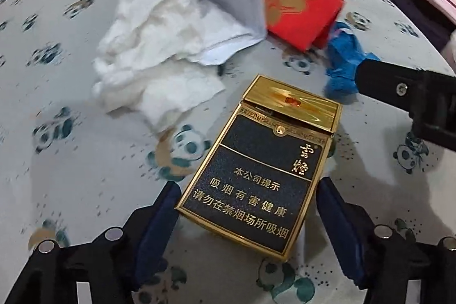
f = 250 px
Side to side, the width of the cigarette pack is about 5.3 cm.
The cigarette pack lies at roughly 11.3 cm from the camera.
